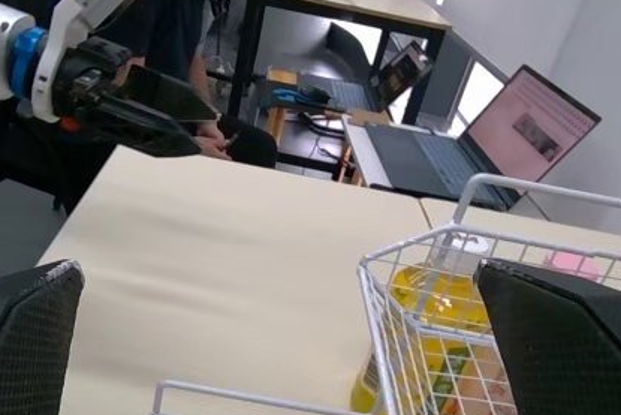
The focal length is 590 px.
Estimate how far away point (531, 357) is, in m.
0.086
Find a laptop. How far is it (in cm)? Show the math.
Position in the image: (530, 126)
Edge pixels: (388, 178), (581, 103)
Span in the image = √((581 − 388)² + (178 − 103)²) = 207 px
Actual span ≈ 38.3 cm
Distance from the camera = focal length × actual span / span in the image = 590 × 38.3 / 207 = 109.2 cm
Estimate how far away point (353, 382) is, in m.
0.441
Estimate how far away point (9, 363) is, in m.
0.071
